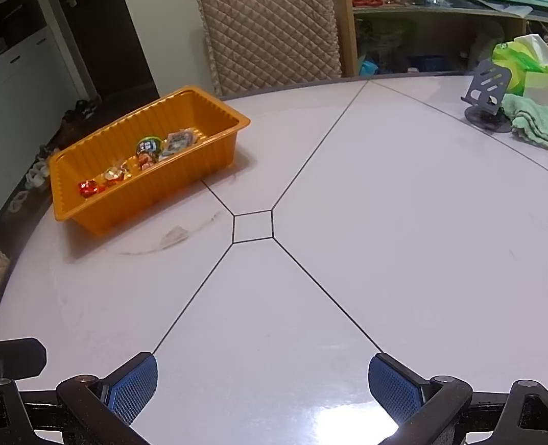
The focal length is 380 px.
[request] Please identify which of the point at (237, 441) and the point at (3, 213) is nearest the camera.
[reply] the point at (237, 441)
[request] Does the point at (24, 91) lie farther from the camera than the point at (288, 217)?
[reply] yep
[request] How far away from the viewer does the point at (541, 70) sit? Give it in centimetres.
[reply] 49.5 cm
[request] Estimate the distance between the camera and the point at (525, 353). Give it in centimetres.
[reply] 26.5 cm
